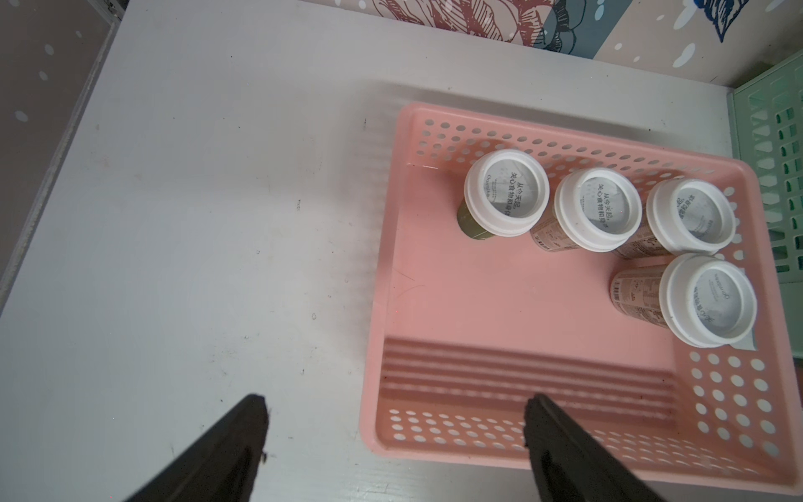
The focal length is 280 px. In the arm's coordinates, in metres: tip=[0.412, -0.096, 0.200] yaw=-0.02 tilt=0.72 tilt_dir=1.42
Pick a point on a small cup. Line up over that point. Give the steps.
Small cup: at (592, 220)
Going straight down, the gripper lands at: (379, 361)
Gap right in the picture ≈ 0.185 m
Gap up in the picture ≈ 0.105 m
Picture right, in the arm's axes = (cos(yaw), sin(yaw)) = (cos(-0.02), sin(-0.02)) = (1.000, -0.020)
Picture up, in the arm's axes = (-sin(yaw), cos(yaw)) = (0.020, 1.000)
Move = gap right · picture right + gap up · picture up = 0.185 · (1.000, -0.020) + 0.105 · (0.020, 1.000) = (0.187, 0.101) m
Goal = tip + move = (0.412, -0.096) + (0.187, 0.101) = (0.599, 0.005) m
Distance to move = √(0.187² + 0.101²) = 0.213 m
Lined up already (within 0.02 m)? 0.213 ≥ 0.02, so no
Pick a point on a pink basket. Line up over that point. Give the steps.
Pink basket: at (497, 323)
Going straight down, the gripper lands at: (379, 361)
Gap right in the picture ≈ 0.126 m
Gap up in the picture ≈ 0.024 m
Picture right, in the arm's axes = (cos(yaw), sin(yaw)) = (cos(-0.02), sin(-0.02)) = (1.000, -0.020)
Picture up, in the arm's axes = (-sin(yaw), cos(yaw)) = (0.020, 1.000)
Move = gap right · picture right + gap up · picture up = 0.126 · (1.000, -0.020) + 0.024 · (0.020, 1.000) = (0.126, 0.021) m
Goal = tip + move = (0.412, -0.096) + (0.126, 0.021) = (0.538, -0.075) m
Distance to move = √(0.126² + 0.021²) = 0.128 m
Lined up already (within 0.02 m)? 0.128 ≥ 0.02, so no
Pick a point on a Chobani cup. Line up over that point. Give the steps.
Chobani cup: at (695, 295)
Going straight down, the gripper lands at: (379, 361)
Gap right in the picture ≈ 0.264 m
Gap up in the picture ≈ 0.044 m
Picture right, in the arm's axes = (cos(yaw), sin(yaw)) = (cos(-0.02), sin(-0.02)) = (1.000, -0.020)
Picture up, in the arm's axes = (-sin(yaw), cos(yaw)) = (0.020, 1.000)
Move = gap right · picture right + gap up · picture up = 0.264 · (1.000, -0.020) + 0.044 · (0.020, 1.000) = (0.265, 0.039) m
Goal = tip + move = (0.412, -0.096) + (0.265, 0.039) = (0.677, -0.057) m
Distance to move = √(0.265² + 0.039²) = 0.268 m
Lined up already (within 0.02 m)? 0.268 ≥ 0.02, so no
